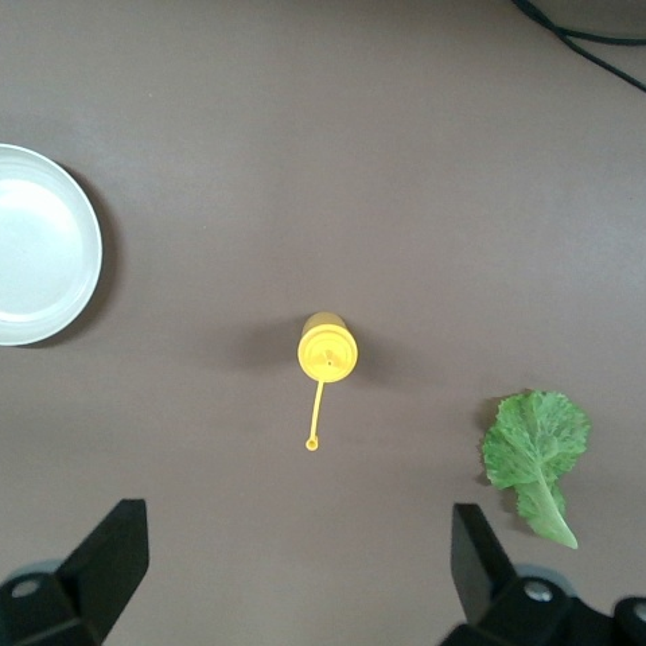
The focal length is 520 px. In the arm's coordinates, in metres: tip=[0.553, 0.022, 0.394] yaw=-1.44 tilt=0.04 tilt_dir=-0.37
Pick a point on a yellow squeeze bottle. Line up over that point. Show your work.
Yellow squeeze bottle: pixel (327, 345)
Where the gripper would land: (315, 376)
Error right in the picture ~ 0.009 m
Error up in the picture ~ 0.025 m
Picture right, in the arm's axes = (cos(yaw), sin(yaw)) = (cos(-1.44), sin(-1.44)) = (0.130, -0.991)
Picture up, in the arm's axes = (-sin(yaw), cos(yaw)) = (0.991, 0.130)
Move = error right * picture right + error up * picture up = 0.009 * (0.130, -0.991) + 0.025 * (0.991, 0.130) = (0.026, -0.006) m
Target = tip + move = (0.553, 0.022) + (0.026, -0.006) = (0.579, 0.016) m
Distance to move = sqrt(0.026**2 + (-0.006)**2) = 0.027 m
Already lined up (within 0.02 m)? 0.027 >= 0.02, so no
